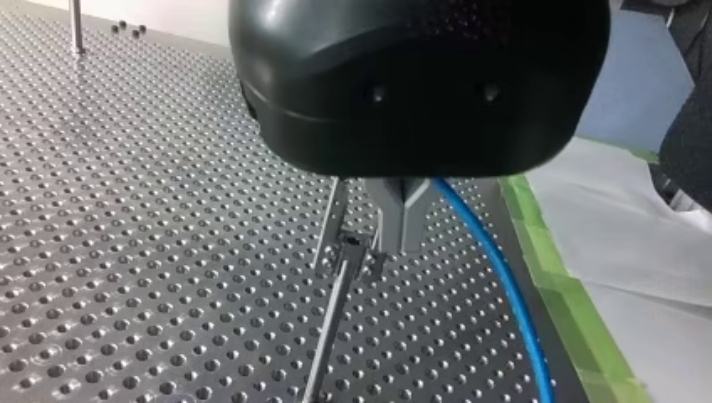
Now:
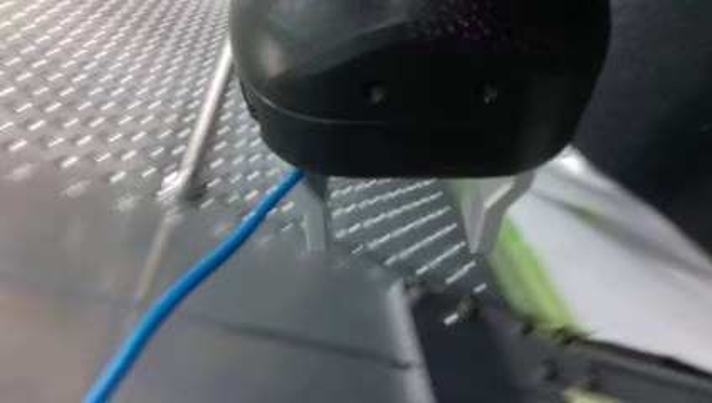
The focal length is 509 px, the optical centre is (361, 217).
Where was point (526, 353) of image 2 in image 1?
out of view
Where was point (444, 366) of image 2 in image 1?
out of view
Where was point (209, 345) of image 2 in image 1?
out of view
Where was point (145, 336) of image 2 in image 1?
out of view
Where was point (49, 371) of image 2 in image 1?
out of view
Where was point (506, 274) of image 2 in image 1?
out of view
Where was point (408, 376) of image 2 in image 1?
out of view
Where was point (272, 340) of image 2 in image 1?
out of view
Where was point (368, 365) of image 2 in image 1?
out of view
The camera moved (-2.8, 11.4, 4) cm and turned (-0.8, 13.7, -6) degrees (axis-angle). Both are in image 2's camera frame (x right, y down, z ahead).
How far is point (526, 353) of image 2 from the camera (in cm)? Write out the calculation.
In image 1: out of view, so can't triangulate
Depth ~ 26.1 cm
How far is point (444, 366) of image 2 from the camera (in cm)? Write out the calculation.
In image 1: out of view, so can't triangulate
Depth ~ 22.0 cm
